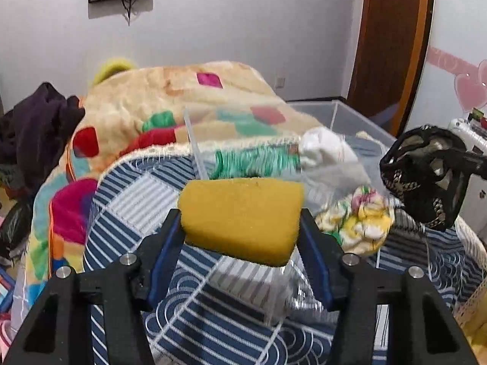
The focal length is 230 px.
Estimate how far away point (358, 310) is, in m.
0.05
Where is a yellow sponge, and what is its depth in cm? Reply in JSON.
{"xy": [243, 218], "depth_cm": 9.9}
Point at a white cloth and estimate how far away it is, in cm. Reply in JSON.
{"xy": [321, 147], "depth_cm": 28.4}
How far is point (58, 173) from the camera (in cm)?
46.0
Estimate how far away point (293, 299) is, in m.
0.15
